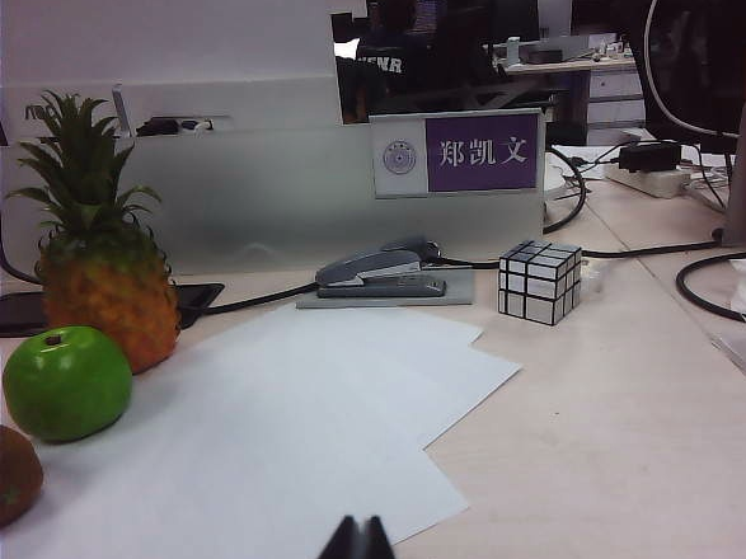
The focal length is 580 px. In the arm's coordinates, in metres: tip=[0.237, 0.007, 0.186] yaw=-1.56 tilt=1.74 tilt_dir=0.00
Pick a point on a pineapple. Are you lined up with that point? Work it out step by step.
Pineapple: pixel (99, 269)
Where the gripper would land, going straight down: below the picture
Offset right in the picture ≈ -0.241 m
Offset up in the picture ≈ 0.337 m
Picture right, in the arm's axes = (cos(yaw), sin(yaw)) = (cos(-1.56), sin(-1.56)) = (0.011, -1.000)
Picture up, in the arm's axes = (-sin(yaw), cos(yaw)) = (1.000, 0.011)
Move = offset right × picture right + offset up × picture up = -0.241 × (0.011, -1.000) + 0.337 × (1.000, 0.011) = (0.334, 0.245) m
Goal = tip + move = (0.237, 0.007) + (0.334, 0.245) = (0.571, 0.252) m
Length of the move = √(0.334² + 0.245²) = 0.414 m
Lined up (within 0.02 m)? 0.414 ≥ 0.02, so no
